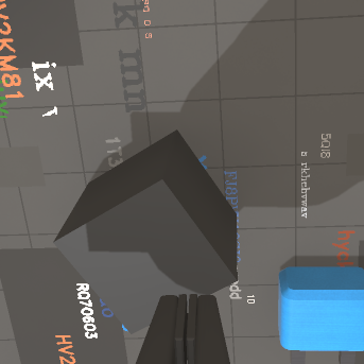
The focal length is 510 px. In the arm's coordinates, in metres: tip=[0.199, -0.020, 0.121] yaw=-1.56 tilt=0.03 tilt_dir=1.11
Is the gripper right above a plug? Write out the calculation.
Plug: at (326, 312)
Where the gripper would land: (194, 273)
Offset right in the picture ≈ 0.052 m
Offset up in the picture ≈ -0.037 m
Picture right, in the arm's axes = (cos(yaw), sin(yaw)) = (cos(-1.56), sin(-1.56)) = (0.011, -1.000)
Picture up, in the arm's axes = (-sin(yaw), cos(yaw)) = (1.000, 0.011)
Move = offset right × picture right + offset up × picture up = 0.052 × (0.011, -1.000) + (-0.037) × (1.000, 0.011) = (-0.036, -0.052) m
Target = tip + move = (0.199, -0.020) + (-0.036, -0.052) = (0.163, -0.072) m
Distance to move = √((-0.036)² + (-0.052)²) = 0.063 m
Lined up (within 0.02 m)? 0.063 ≥ 0.02, so no
